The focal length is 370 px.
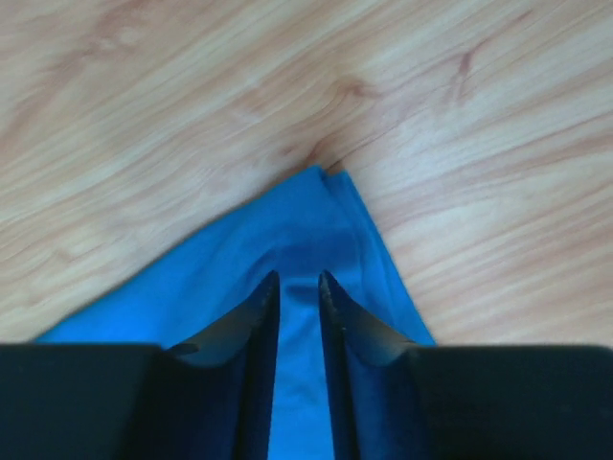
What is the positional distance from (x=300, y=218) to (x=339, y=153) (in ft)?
0.10

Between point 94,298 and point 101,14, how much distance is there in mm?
134

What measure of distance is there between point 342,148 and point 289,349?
0.341 feet

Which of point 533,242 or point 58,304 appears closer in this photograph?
point 533,242

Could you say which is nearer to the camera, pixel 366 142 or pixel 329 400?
pixel 329 400

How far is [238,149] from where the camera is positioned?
154 millimetres

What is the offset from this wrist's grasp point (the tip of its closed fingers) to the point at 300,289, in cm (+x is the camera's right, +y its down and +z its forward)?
(0.0, 0.8, 2.3)

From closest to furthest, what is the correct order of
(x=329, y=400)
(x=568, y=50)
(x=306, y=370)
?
1. (x=329, y=400)
2. (x=568, y=50)
3. (x=306, y=370)

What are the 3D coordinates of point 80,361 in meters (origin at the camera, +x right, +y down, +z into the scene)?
(-0.020, 0.012, 0.033)

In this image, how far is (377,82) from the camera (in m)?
0.14

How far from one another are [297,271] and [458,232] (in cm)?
7.3

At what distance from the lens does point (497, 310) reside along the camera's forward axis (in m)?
0.18

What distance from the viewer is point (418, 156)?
0.15 metres

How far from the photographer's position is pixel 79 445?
29mm

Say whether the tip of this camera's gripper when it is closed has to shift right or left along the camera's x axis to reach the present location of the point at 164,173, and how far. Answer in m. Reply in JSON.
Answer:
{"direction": "left", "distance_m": 0.059}

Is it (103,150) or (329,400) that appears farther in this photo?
(103,150)

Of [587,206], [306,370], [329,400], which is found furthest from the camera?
[306,370]

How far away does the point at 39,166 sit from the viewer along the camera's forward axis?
16.4 cm

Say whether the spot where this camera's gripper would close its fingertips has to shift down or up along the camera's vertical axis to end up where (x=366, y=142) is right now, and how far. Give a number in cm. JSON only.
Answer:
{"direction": "up", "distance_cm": 5.5}

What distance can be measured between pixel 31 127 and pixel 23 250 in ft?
0.21

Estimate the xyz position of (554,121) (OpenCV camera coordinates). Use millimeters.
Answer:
(96, -41, 140)

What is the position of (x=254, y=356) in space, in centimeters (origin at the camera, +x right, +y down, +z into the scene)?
(-0.9, 2.3, 6.6)

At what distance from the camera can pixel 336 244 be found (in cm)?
16.2

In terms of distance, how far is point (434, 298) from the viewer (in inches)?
6.98

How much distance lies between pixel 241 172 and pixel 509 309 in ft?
0.46

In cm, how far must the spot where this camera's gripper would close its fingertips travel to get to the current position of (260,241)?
2.7

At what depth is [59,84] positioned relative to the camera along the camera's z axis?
14.8cm
